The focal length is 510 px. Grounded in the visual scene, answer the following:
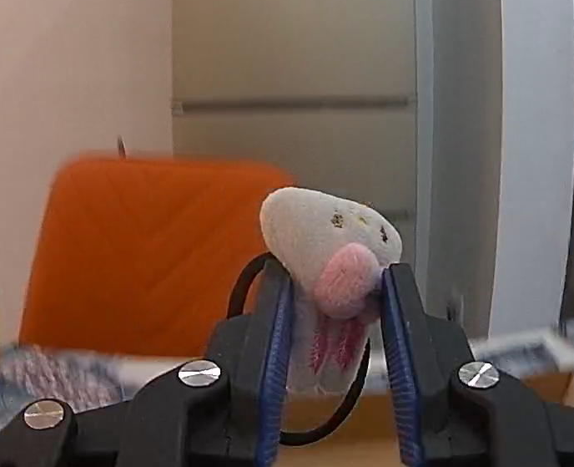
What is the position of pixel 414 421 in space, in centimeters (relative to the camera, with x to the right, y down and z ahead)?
(1.9, 2.9, 7.4)

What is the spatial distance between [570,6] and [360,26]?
2.035 feet

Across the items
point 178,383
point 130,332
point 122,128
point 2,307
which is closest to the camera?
point 178,383

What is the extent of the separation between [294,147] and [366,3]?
1.117 ft

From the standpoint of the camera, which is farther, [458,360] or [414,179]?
[414,179]

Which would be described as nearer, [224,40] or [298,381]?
[298,381]

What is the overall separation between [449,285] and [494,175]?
442mm

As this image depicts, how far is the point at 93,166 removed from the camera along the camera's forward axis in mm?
586

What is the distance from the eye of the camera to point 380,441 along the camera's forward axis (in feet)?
1.112

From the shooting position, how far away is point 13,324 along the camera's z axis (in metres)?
1.604

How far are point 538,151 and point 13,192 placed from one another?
156.1cm

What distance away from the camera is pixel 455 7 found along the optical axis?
1332mm

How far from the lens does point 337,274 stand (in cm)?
11.4

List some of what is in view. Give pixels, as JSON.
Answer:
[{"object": "small plush hair tie", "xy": [329, 256]}]

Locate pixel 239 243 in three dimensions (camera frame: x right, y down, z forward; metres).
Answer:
(-0.048, 0.011, 0.515)

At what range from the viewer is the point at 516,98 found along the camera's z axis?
1.145 metres

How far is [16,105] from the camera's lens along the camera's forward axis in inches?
56.24

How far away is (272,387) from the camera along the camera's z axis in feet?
0.269
